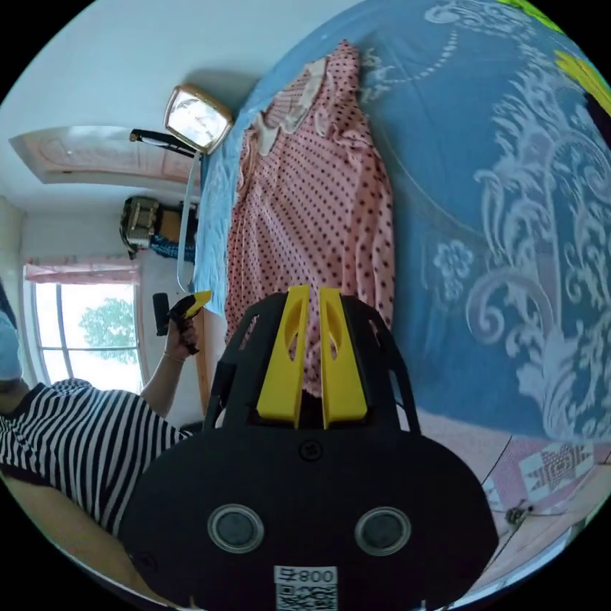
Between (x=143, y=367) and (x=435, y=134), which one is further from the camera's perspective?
(x=143, y=367)

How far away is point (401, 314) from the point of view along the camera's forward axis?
0.660 ft

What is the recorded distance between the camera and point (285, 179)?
14.23 inches

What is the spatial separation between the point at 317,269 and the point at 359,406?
234mm

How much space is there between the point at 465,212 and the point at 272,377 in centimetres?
21.3

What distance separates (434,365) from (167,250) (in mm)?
2786

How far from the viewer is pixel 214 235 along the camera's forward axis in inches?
28.91

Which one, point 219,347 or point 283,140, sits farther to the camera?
point 219,347

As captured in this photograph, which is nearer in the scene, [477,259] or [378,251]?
[477,259]

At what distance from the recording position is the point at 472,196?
0.445ft

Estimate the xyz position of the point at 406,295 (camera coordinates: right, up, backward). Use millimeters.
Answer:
(106, 10, -196)

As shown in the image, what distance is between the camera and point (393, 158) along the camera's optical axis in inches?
7.65

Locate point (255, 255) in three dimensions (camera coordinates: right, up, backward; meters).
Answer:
(-0.117, 0.115, -0.455)

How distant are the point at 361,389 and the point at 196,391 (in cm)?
382.2

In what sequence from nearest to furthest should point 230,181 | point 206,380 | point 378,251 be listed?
point 378,251, point 230,181, point 206,380

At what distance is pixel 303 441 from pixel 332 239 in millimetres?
254

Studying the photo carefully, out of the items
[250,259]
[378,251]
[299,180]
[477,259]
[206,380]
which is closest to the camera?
[477,259]

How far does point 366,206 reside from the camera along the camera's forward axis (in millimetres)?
215

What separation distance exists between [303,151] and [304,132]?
44 millimetres

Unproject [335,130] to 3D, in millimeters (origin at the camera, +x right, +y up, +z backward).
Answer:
(42, 249, -223)

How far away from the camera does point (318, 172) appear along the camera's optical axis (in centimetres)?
28.3

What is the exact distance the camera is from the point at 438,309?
0.562 ft

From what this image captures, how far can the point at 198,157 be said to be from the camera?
34.17 inches
